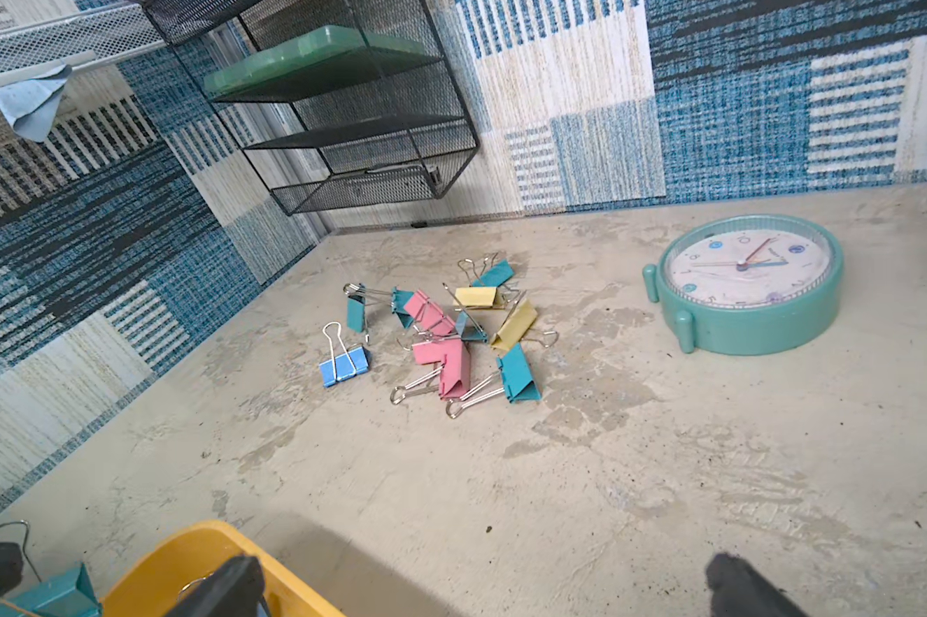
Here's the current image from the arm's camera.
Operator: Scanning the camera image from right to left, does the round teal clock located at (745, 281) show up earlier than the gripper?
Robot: yes
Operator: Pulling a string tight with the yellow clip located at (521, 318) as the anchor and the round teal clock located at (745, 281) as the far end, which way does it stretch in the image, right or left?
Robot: right
